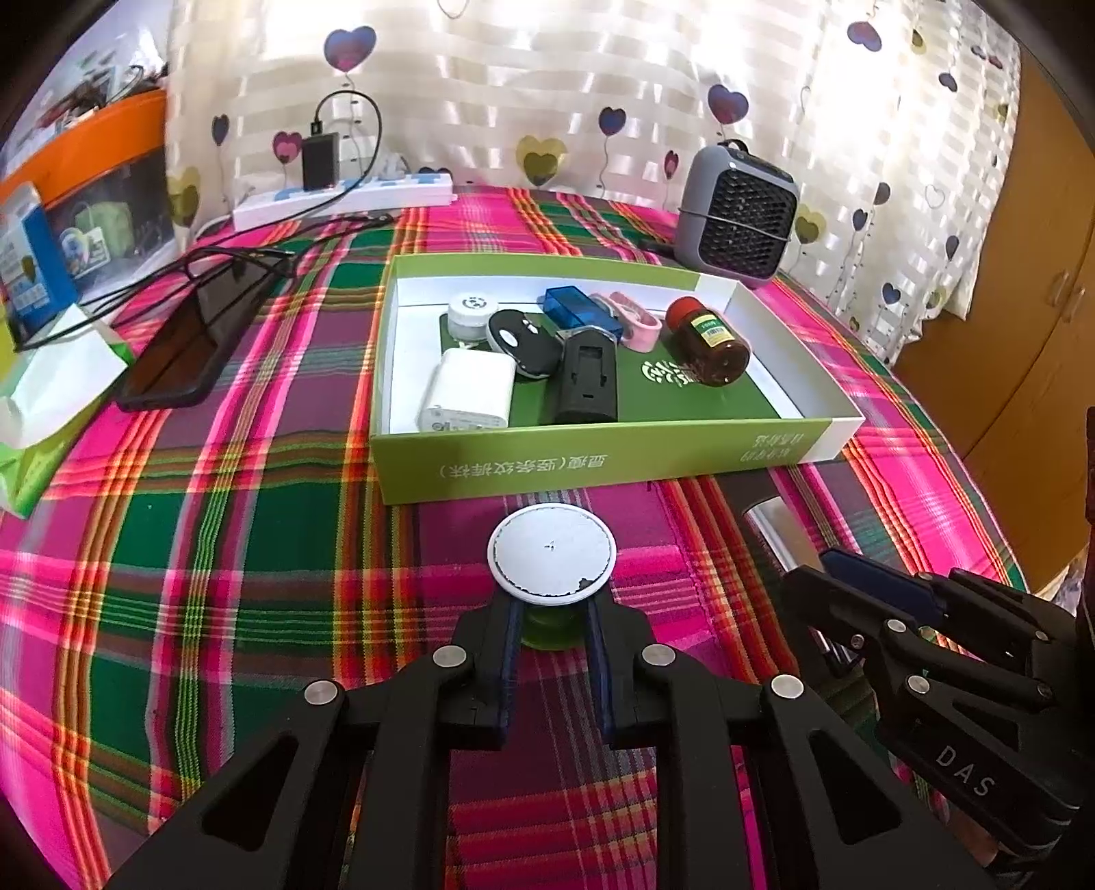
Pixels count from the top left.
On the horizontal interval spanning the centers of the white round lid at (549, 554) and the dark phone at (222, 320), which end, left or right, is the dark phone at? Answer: left
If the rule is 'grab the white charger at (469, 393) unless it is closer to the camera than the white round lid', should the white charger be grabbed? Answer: yes
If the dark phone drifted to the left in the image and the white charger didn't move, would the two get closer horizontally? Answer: no
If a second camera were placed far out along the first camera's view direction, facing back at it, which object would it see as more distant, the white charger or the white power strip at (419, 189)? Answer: the white charger
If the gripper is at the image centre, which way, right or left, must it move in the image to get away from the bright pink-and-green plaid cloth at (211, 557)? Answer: right
